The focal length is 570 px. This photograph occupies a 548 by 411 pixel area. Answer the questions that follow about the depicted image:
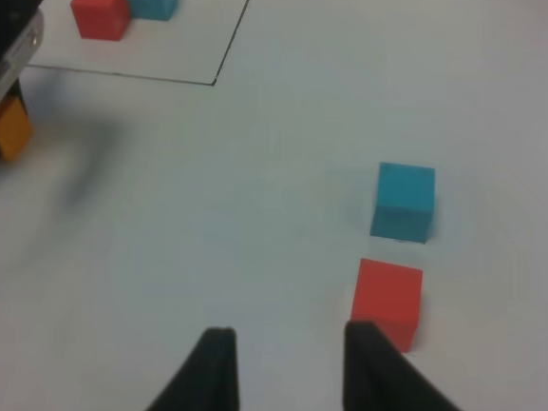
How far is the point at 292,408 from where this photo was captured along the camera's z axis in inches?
13.71

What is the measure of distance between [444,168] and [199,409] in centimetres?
41.8

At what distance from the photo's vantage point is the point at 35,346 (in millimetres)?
375

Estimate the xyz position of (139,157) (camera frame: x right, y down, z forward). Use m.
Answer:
(-0.114, -0.040, 0.482)

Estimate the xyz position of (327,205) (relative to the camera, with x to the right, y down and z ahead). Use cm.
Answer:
(4.2, 0.0, 44.8)

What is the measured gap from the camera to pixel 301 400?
0.352 metres

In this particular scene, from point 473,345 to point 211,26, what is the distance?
0.401m

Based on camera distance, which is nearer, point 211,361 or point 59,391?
point 211,361

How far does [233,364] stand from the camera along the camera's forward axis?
0.350 feet

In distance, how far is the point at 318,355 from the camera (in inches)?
14.60

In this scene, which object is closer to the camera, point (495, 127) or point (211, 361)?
point (211, 361)

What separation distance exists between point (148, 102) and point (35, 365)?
0.256 metres

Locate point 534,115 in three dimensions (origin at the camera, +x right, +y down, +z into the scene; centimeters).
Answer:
(22.6, -7.8, 50.9)

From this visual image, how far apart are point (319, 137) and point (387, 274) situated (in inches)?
6.66

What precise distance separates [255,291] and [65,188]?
0.183 meters

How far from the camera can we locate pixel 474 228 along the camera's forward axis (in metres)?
0.433

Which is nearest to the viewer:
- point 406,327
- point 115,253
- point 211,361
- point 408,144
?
point 211,361

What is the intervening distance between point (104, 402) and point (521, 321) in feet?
0.896

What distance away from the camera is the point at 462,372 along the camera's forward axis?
36.3 centimetres

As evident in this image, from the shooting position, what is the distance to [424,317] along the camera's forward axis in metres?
0.388

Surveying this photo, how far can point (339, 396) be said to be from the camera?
1.157ft

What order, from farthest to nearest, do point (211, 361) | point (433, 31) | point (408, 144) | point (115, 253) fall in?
1. point (433, 31)
2. point (408, 144)
3. point (115, 253)
4. point (211, 361)
